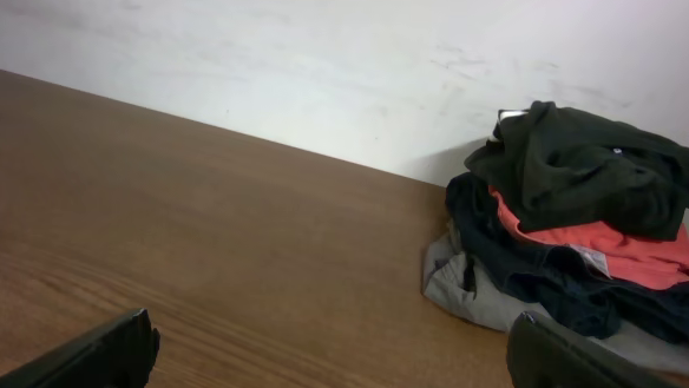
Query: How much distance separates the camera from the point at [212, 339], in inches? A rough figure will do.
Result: 12 inches
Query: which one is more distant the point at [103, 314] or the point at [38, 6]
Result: the point at [38, 6]
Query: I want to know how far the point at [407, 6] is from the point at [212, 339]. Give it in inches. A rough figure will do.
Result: 19 inches
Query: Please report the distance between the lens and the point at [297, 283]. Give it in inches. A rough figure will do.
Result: 14 inches
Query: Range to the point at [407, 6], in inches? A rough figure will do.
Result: 21 inches
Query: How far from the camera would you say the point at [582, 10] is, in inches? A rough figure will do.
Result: 19 inches
